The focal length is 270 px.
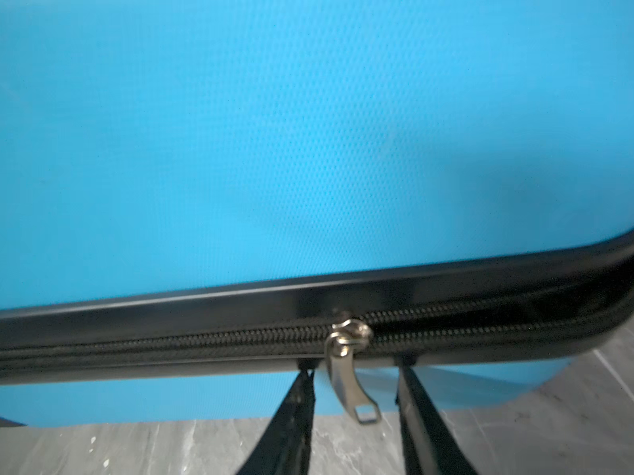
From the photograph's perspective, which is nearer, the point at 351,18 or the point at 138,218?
the point at 351,18

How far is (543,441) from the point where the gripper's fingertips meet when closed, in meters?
0.148

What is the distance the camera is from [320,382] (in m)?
0.105

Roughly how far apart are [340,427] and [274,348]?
0.142 metres

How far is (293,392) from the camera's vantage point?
7.8 centimetres

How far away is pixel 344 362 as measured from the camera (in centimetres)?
8.0

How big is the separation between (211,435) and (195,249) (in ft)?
0.675

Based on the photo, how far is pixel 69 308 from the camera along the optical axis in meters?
0.087

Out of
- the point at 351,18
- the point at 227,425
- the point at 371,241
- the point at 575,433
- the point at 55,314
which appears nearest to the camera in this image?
the point at 351,18

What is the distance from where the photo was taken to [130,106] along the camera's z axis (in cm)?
5.5

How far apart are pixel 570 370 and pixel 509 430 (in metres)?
0.057

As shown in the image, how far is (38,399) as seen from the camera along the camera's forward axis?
151 mm

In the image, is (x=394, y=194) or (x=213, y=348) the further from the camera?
(x=213, y=348)

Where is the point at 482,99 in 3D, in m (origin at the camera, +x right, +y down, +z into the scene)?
(0.031, -0.024, 0.045)

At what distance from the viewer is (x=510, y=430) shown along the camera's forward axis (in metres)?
0.153

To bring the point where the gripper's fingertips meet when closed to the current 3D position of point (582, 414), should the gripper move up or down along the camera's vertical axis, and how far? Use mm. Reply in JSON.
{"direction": "down", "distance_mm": 55}

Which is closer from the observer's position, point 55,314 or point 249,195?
point 249,195

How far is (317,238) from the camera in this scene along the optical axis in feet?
0.220

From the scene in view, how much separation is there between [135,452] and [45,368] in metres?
0.183

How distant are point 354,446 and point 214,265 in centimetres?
17.0

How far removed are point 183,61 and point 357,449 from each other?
0.211 m

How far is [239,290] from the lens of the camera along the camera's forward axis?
3.01 inches

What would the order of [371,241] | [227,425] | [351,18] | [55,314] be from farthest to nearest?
1. [227,425]
2. [55,314]
3. [371,241]
4. [351,18]

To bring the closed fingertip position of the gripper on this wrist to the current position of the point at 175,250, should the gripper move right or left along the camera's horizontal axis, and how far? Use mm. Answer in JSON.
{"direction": "left", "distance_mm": 47}

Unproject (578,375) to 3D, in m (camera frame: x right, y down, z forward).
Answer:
(0.171, 0.085, 0.154)

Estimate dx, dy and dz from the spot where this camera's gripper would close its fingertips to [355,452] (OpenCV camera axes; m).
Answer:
(0.013, 0.085, 0.082)

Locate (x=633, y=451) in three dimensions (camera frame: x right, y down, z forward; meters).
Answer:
(0.176, 0.113, 0.128)
